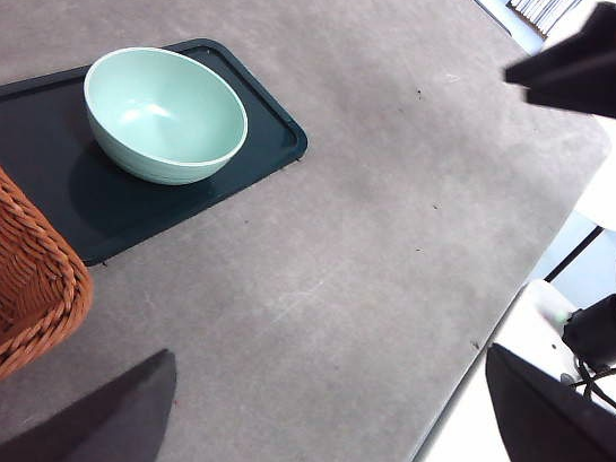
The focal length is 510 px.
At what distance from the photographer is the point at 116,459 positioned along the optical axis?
0.10 metres

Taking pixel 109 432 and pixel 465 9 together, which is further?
pixel 465 9

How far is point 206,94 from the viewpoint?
459 millimetres

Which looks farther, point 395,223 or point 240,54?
point 240,54

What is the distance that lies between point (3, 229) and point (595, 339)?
20.15 inches

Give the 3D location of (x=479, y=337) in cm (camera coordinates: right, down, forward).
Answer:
(16.6, 10.3, 48.8)

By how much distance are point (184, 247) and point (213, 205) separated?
5.2 centimetres

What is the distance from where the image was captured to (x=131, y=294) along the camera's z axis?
14.58 inches

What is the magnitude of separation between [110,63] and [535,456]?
40.6cm

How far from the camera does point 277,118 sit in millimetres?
535

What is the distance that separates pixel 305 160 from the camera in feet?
1.72

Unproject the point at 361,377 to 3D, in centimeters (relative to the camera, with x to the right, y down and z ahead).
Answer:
(4.3, 11.8, 40.9)

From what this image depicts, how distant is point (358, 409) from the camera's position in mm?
393

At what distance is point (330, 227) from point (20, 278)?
26.0 cm

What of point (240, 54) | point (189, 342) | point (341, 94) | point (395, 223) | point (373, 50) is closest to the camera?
point (189, 342)

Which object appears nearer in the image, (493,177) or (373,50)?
(493,177)

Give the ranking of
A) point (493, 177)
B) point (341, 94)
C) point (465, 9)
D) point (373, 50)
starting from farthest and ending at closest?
point (465, 9) → point (373, 50) → point (493, 177) → point (341, 94)

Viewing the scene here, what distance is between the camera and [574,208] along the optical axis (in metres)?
0.70

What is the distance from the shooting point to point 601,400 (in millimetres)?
502

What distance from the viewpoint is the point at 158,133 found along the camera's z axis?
18.09 inches

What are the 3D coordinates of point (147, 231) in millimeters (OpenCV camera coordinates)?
(-123, 0, 401)

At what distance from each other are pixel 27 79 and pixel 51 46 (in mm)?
52

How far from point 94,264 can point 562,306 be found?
48.1 cm
